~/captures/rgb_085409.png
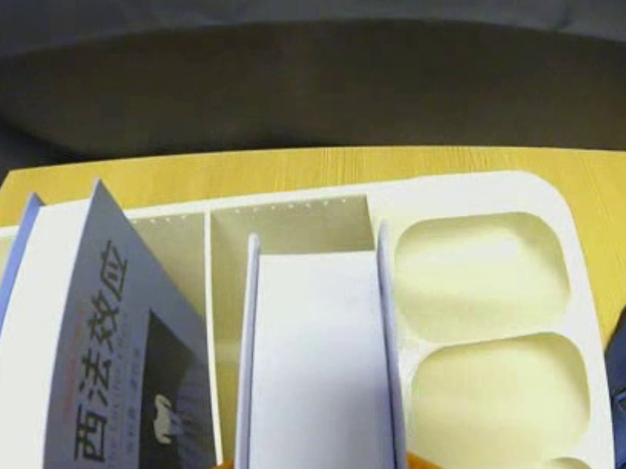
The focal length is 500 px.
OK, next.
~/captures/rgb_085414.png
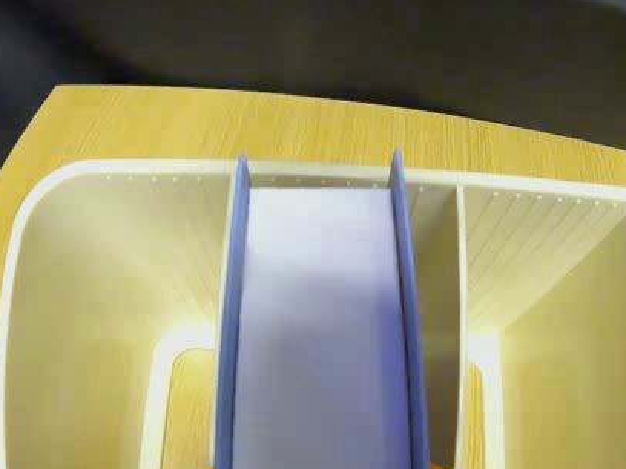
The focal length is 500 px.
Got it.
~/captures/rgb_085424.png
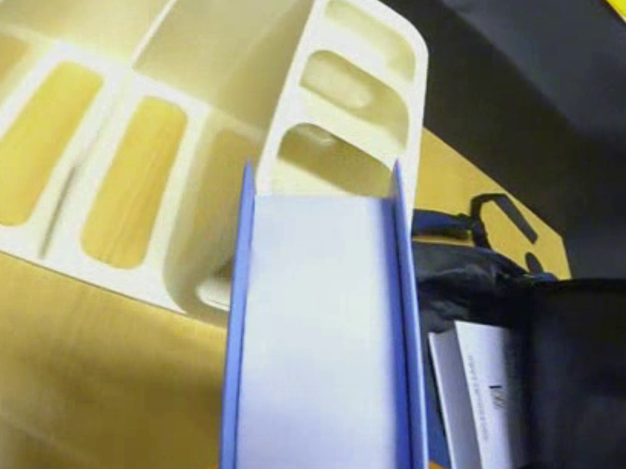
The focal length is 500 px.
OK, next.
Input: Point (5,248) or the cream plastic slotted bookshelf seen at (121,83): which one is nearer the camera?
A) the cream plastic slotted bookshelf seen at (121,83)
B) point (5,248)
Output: B) point (5,248)
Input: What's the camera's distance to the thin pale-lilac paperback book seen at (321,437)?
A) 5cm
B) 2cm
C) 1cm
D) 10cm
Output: D) 10cm
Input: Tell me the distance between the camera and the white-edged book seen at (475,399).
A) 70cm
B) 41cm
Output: B) 41cm
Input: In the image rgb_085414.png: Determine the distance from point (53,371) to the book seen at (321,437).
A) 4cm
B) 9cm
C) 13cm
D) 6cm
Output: C) 13cm
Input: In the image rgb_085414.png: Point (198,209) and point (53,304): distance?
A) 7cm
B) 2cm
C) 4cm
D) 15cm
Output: A) 7cm
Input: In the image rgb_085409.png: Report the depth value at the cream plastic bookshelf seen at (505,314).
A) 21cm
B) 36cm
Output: A) 21cm
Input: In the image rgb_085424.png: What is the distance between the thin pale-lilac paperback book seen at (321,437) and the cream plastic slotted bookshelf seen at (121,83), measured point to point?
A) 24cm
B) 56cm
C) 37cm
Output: C) 37cm
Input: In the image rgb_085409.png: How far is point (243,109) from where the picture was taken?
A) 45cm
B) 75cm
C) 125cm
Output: A) 45cm
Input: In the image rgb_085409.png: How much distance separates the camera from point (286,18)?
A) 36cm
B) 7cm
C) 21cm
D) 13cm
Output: A) 36cm
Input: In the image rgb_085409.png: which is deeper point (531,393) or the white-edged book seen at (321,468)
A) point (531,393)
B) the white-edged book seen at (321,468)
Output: A) point (531,393)
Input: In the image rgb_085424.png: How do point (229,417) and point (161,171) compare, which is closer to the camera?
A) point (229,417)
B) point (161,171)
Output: A) point (229,417)
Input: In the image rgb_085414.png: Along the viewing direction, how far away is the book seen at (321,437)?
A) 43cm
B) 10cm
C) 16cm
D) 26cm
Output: B) 10cm
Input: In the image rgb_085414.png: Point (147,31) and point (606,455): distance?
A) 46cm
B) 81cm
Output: A) 46cm
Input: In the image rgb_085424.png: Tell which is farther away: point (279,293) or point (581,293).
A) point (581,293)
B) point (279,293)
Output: A) point (581,293)
